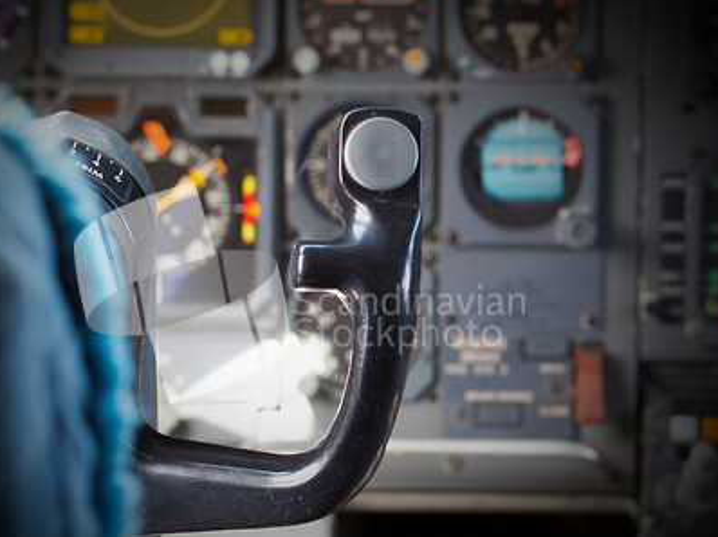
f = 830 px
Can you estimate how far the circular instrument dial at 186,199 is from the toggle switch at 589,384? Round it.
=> Looks like 26 cm.
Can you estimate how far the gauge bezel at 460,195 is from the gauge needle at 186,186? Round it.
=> Looks like 17 cm.
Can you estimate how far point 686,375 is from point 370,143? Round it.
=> Looks like 37 cm.
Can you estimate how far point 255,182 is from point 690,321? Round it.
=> Looks like 27 cm.
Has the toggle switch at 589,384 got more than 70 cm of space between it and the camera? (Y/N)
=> N
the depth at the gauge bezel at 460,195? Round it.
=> It's 51 cm away.
